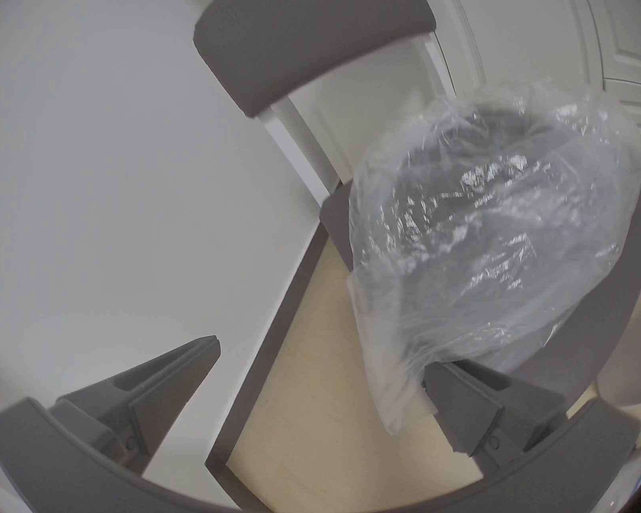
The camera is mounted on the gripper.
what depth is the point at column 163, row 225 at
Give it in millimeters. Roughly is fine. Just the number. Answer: 420
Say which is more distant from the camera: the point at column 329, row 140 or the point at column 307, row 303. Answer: point at column 307, row 303
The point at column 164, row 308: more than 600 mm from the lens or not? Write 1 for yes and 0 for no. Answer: 0
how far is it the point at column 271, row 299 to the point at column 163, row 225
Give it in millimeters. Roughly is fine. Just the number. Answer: 423
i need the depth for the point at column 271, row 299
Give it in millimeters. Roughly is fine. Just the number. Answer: 710
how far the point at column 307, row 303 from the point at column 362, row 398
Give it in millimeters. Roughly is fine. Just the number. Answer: 402
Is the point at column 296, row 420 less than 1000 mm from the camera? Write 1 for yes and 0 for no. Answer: 1
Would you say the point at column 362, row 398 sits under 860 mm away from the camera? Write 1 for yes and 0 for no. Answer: 1
